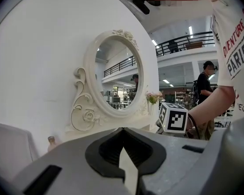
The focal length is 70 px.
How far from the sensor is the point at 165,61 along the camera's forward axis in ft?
7.706

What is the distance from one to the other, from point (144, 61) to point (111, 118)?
651 millimetres

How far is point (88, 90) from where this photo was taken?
305mm

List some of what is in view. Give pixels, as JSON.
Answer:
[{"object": "oval mirror", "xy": [117, 73]}]

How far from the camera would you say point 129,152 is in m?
0.089

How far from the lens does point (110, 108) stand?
384 mm

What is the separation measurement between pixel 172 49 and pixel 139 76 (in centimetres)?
346.0

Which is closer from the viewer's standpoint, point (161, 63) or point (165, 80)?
point (161, 63)

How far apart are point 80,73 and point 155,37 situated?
18.093 ft

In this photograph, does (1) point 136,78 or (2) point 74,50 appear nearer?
(2) point 74,50

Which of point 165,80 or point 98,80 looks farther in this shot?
point 165,80

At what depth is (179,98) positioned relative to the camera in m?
4.965

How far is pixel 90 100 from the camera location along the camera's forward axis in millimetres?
312

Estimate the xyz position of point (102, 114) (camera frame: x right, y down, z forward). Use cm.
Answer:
(-10.9, 9.6, 36.5)

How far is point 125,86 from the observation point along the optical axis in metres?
0.531

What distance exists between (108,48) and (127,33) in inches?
9.44

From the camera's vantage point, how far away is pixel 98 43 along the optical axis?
0.305 metres

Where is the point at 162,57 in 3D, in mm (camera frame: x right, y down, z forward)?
(1781, -1755, 2395)
